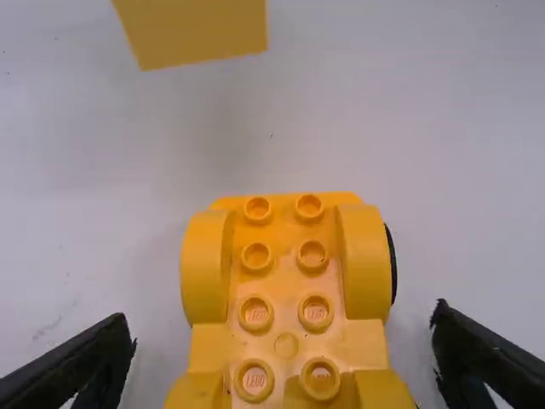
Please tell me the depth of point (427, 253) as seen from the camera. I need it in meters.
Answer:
0.120
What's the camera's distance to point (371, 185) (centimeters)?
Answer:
13.8
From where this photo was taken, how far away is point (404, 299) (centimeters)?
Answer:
11.2
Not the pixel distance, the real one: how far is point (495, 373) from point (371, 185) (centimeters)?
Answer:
8.3
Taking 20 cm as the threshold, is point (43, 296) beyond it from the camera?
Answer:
No.
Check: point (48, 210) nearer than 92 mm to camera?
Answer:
No.
